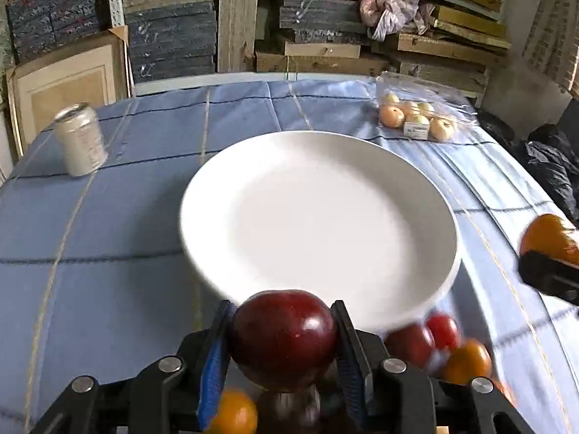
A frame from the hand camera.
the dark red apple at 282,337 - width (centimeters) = 3.6
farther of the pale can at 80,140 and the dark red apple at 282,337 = pale can
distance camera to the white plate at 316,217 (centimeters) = 30.0
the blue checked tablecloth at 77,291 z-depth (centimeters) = 23.0
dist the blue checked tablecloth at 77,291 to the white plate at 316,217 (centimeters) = 24.7
